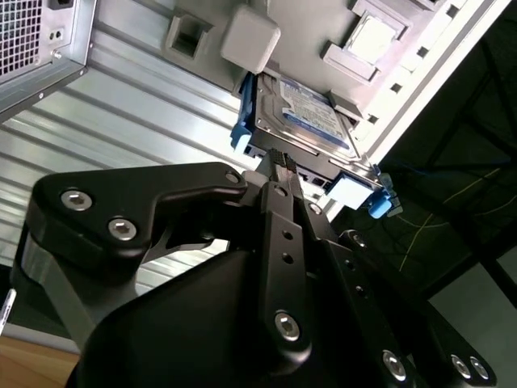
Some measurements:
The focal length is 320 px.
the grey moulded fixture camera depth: 17.7 cm
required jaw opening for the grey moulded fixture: 2.8 cm
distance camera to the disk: 24.5 cm
